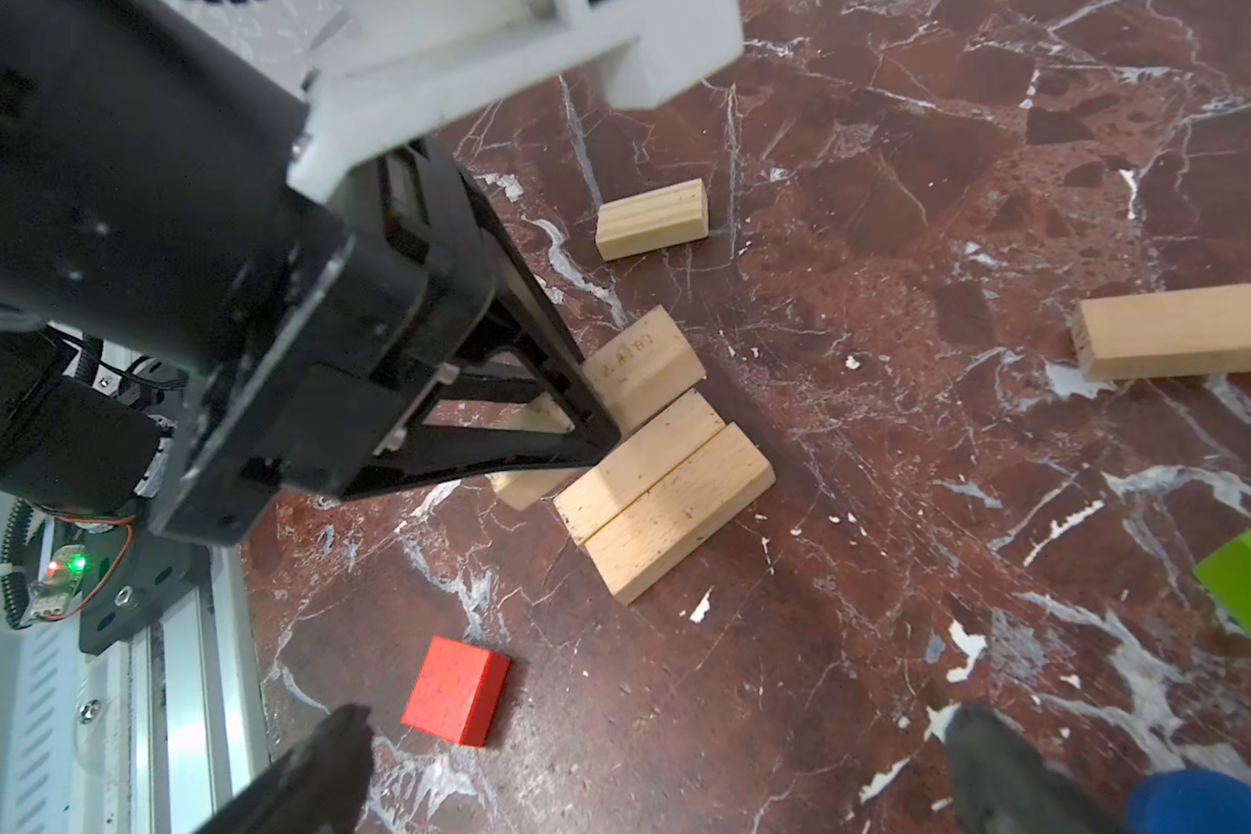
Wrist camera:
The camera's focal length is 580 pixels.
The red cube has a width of 3.3 cm.
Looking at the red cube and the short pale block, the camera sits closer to the red cube.
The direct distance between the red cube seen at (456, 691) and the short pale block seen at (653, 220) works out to 22.7 cm.
